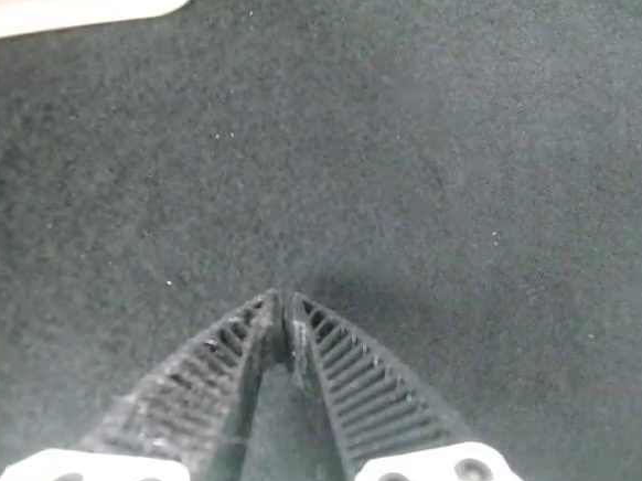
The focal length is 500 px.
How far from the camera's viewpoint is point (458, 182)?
0.486 feet

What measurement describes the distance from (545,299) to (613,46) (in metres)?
0.086

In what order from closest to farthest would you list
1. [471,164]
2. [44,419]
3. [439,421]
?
[439,421]
[44,419]
[471,164]

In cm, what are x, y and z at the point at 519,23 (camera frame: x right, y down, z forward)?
(6.2, -6.8, 15.9)

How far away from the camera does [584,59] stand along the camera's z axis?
16.0 centimetres

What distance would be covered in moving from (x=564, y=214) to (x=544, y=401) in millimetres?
54

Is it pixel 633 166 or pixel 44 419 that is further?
pixel 633 166

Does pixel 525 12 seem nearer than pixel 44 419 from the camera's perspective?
No

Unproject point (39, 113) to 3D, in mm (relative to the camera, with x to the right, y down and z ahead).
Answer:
(-76, -35, 136)

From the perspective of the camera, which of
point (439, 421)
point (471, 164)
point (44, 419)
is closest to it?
point (439, 421)

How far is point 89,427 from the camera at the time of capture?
4.95 inches

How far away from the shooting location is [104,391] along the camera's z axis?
0.418ft

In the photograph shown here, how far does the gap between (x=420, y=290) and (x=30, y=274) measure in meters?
0.104

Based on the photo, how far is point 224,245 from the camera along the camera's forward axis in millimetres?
137

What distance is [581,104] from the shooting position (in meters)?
0.157

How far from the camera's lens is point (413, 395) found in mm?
91

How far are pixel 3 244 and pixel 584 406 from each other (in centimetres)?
16.3

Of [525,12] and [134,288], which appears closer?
[134,288]

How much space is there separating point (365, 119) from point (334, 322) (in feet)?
0.214

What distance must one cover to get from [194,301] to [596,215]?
12.0 cm

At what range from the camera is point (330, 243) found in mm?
140

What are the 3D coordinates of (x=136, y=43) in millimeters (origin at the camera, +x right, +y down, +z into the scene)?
(-52, -56, 142)

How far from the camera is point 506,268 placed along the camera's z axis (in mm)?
146
